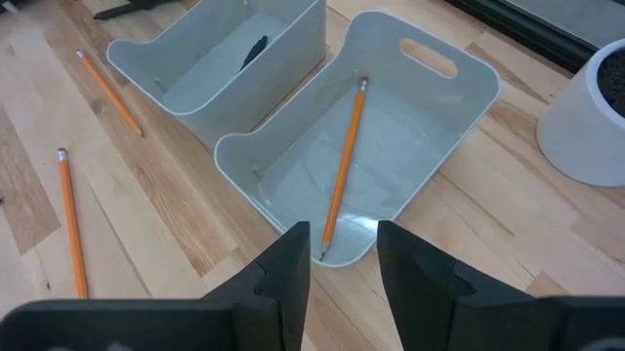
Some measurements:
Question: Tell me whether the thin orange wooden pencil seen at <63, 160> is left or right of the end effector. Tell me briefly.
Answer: Left, that's it.

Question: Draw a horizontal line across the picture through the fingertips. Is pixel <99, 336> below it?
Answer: Yes.

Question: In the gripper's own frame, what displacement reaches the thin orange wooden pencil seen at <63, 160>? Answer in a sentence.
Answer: The gripper should go 29.1 cm to the left, 5.0 cm down and 24.1 cm forward.

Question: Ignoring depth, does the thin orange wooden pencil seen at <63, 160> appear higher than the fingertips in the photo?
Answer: Yes.

